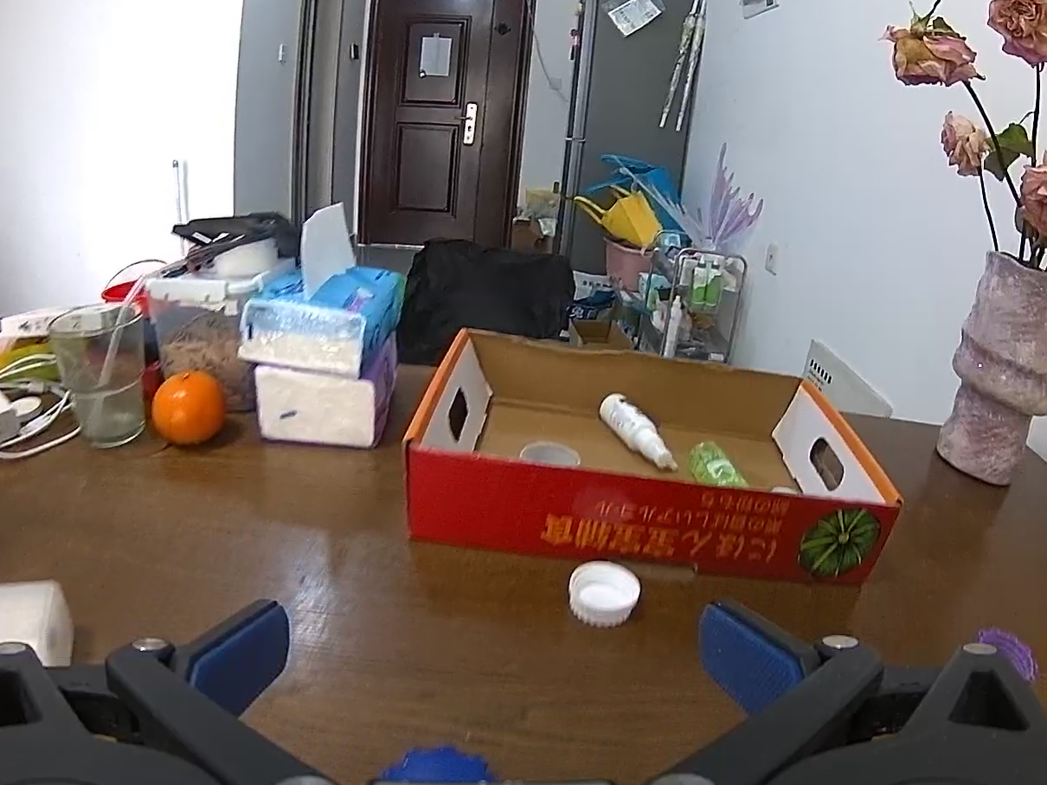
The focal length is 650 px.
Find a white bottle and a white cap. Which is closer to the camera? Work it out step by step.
White bottle: at (636, 432), depth ≈ 53.5 cm
White cap: at (604, 594), depth ≈ 36.3 cm
Depths: 36.3 < 53.5
Answer: white cap
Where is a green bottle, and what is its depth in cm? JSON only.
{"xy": [716, 464], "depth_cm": 48.0}
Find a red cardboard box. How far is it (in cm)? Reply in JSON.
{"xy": [639, 527], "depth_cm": 39.3}
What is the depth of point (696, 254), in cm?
195.6
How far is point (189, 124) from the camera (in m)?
2.266
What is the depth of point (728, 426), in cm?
59.2
